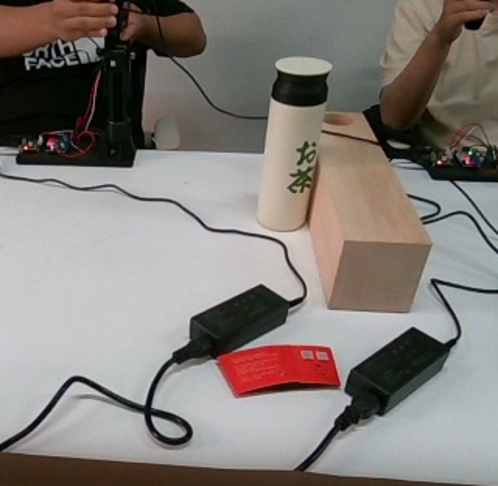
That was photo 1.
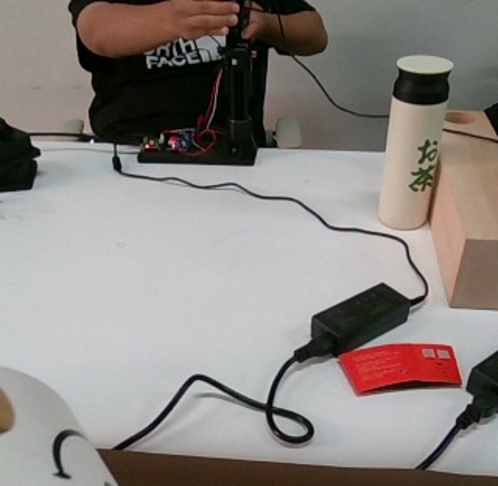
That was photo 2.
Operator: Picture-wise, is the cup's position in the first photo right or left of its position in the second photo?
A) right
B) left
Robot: B
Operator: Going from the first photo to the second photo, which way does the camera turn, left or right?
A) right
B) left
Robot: B
